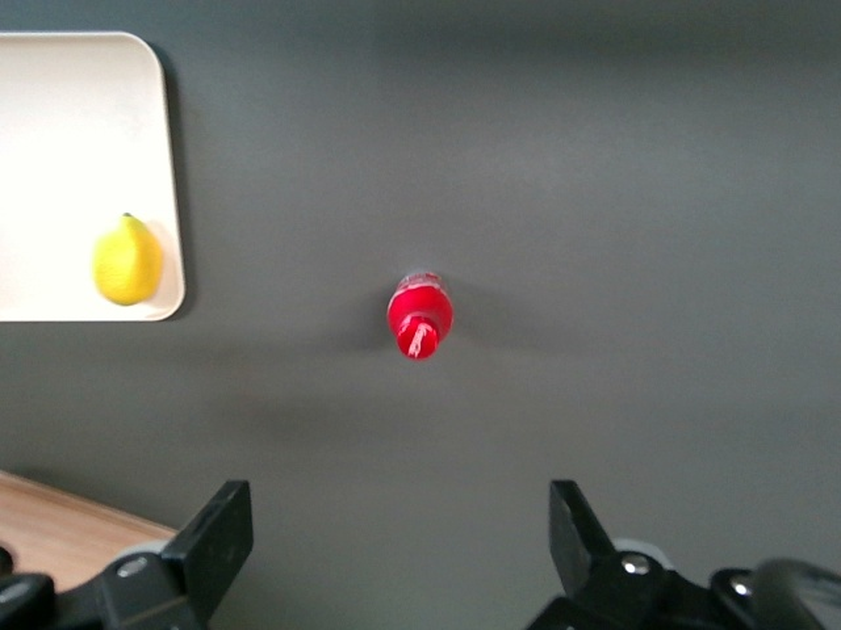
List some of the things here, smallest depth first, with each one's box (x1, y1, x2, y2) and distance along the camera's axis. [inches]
1. red bottle: [388, 272, 453, 360], 13.4 in
2. yellow pear: [93, 213, 163, 306], 18.0 in
3. white tray: [0, 33, 184, 322], 18.5 in
4. wooden board: [0, 471, 175, 591], 19.4 in

